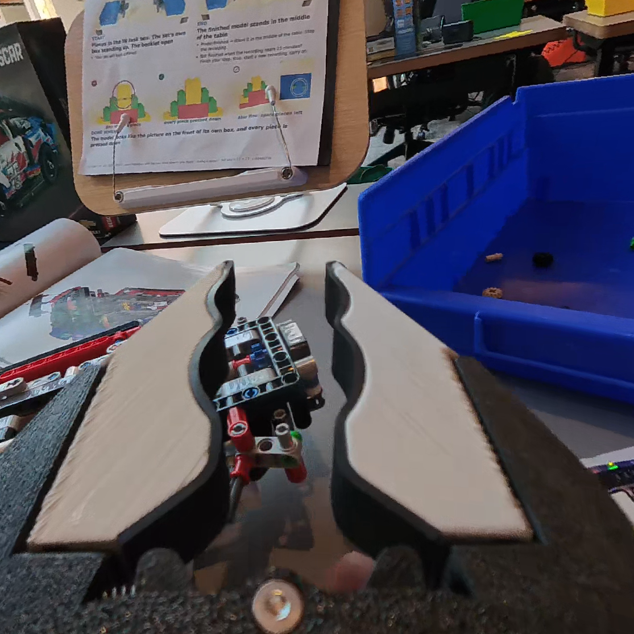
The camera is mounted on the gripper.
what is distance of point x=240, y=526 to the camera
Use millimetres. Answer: approximately 204 millimetres
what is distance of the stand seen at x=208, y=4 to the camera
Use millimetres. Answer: approximately 461 millimetres
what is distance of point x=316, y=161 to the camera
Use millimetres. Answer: approximately 436 millimetres
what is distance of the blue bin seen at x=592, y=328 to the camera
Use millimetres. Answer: approximately 204 millimetres
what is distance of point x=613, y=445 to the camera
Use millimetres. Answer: approximately 215 millimetres
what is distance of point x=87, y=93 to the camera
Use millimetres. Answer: approximately 498 millimetres
